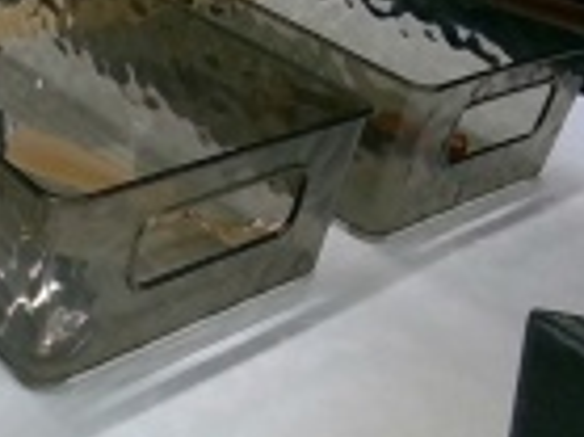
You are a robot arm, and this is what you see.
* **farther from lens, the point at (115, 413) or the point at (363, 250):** The point at (363, 250).
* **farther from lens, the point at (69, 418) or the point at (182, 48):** The point at (182, 48).
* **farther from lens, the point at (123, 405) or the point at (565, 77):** The point at (565, 77).
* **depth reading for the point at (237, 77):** 404mm.
